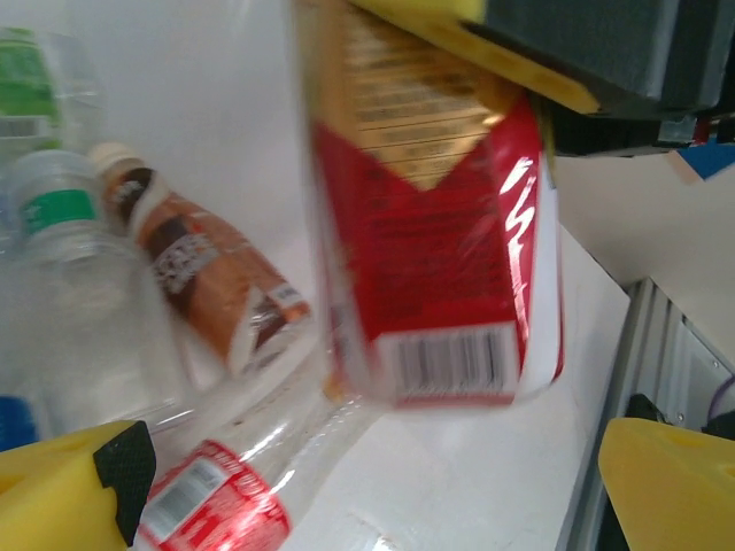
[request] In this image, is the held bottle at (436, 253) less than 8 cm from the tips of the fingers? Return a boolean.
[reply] true
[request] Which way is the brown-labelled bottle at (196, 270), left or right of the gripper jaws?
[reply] left
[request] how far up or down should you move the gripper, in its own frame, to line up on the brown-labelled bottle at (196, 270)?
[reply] 2.8 cm down
